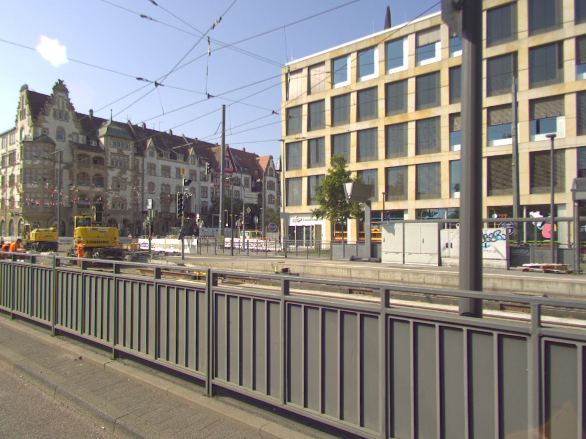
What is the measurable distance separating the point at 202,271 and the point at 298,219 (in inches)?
969

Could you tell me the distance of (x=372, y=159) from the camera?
38.8 metres

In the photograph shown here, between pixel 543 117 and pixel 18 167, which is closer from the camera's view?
pixel 543 117

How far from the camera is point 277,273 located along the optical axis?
53.0 feet

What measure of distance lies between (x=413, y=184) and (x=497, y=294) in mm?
26097

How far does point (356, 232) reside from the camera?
1543 inches

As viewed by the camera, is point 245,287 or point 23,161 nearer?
point 245,287

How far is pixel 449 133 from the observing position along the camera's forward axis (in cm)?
3489

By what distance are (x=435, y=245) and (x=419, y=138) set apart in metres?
21.5

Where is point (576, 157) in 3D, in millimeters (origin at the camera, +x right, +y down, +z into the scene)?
(19051, -4060, 29954)

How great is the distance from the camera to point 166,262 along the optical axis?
74.5 feet

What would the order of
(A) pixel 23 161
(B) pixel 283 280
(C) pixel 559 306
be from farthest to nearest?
1. (A) pixel 23 161
2. (B) pixel 283 280
3. (C) pixel 559 306

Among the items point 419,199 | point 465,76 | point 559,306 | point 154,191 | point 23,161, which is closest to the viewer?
point 465,76

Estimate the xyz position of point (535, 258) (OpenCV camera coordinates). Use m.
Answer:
(8.44, 1.35, 15.36)

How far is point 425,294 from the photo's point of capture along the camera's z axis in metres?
12.0

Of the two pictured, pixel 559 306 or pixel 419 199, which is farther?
pixel 419 199

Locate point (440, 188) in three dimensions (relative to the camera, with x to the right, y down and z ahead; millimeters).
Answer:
(11981, -2439, 35170)

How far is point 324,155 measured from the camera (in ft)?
136

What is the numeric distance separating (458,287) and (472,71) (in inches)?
440

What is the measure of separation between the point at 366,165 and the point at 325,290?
91.9ft

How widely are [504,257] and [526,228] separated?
18659mm

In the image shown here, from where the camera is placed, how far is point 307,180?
140 feet

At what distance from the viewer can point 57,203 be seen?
186 ft
